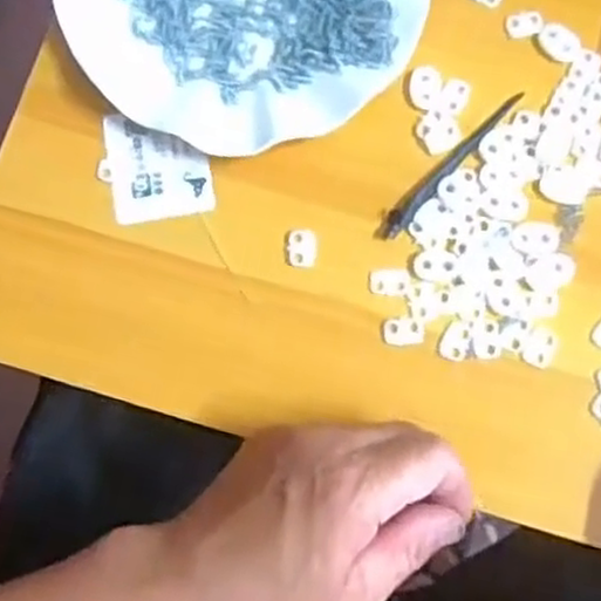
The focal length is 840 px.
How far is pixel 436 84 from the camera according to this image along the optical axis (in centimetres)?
43.1

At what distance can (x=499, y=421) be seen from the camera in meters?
0.403

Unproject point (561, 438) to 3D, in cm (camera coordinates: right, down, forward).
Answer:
(12.4, 6.5, 39.9)

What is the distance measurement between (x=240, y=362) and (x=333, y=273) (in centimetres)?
6.3

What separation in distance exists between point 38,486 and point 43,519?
0.69 inches

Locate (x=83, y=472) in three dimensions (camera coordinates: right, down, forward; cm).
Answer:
(-11.4, 9.0, 44.5)

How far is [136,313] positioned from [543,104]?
229mm

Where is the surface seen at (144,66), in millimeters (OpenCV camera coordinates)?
(-79, -119, 431)

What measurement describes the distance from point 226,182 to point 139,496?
0.166 meters

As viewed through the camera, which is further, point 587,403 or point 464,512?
point 587,403

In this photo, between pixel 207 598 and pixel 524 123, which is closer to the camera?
pixel 207 598

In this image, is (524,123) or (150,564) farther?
(524,123)

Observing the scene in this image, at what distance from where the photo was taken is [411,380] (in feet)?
1.326

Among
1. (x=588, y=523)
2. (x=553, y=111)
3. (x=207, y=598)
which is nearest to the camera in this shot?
(x=207, y=598)

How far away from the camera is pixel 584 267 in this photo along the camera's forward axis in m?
0.411

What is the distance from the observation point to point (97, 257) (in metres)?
0.409

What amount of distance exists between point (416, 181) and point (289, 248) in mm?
73

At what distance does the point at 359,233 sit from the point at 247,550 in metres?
0.170

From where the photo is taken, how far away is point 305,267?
1.363 ft

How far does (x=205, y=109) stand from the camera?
0.423 meters

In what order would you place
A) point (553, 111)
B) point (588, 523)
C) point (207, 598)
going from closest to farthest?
1. point (207, 598)
2. point (588, 523)
3. point (553, 111)

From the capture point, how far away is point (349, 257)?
416mm

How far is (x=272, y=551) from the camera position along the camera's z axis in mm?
313
